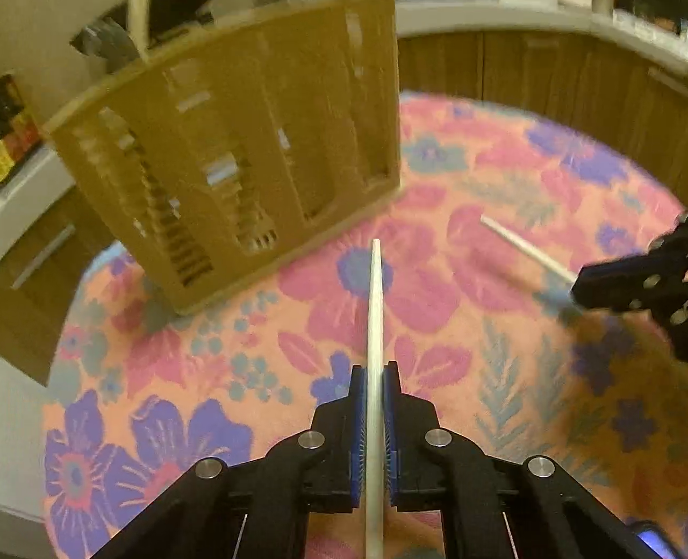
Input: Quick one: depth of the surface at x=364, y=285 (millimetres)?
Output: 189 millimetres
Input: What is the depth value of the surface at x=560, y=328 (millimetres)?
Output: 149 millimetres
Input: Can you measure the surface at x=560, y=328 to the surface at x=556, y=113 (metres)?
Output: 0.874 metres
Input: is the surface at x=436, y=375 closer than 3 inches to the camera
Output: No
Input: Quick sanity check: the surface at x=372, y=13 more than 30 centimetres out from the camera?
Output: No
